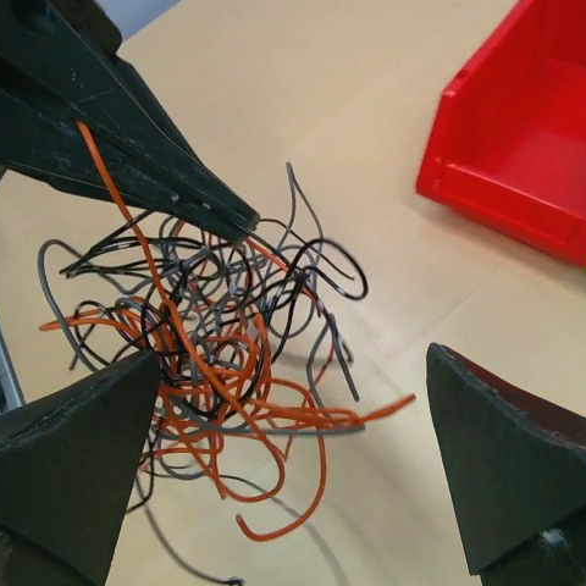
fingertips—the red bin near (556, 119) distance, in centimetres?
31.5
